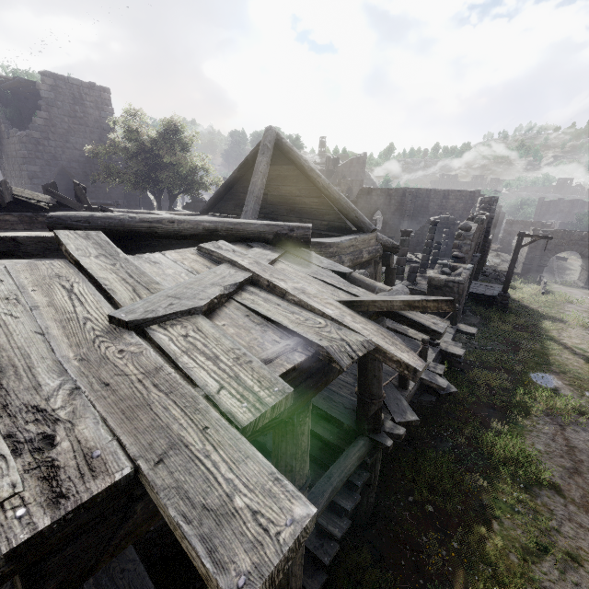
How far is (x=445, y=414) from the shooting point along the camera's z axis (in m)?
8.70

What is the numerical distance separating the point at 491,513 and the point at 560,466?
103 inches

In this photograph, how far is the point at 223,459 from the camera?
4.99ft

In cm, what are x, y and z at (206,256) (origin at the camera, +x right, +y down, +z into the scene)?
(-124, -54, 414)

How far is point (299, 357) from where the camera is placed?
246 centimetres

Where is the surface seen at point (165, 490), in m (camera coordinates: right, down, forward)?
(-0.59, 0.90, 1.34)

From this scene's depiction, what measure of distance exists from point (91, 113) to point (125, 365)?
90.0ft

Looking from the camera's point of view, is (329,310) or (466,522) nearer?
(329,310)

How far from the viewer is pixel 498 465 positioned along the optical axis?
7.24m

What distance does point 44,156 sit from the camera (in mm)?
19844

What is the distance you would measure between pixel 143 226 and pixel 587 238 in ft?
135

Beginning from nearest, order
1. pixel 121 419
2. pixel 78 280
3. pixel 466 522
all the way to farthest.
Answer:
pixel 121 419 < pixel 78 280 < pixel 466 522

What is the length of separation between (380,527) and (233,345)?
19.4 feet

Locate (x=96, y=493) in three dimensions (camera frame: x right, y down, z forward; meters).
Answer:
(-0.86, 0.86, 1.27)

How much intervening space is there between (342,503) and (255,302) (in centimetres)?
389

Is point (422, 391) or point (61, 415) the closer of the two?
point (61, 415)

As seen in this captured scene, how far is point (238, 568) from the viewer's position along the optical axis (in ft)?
3.85

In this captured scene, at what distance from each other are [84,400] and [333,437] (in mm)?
4771

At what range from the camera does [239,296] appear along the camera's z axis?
3162mm

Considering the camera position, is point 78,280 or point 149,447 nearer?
point 149,447

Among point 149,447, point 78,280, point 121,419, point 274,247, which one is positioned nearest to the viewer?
point 149,447

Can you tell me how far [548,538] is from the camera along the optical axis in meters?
5.62

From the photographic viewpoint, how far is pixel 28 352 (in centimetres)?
189
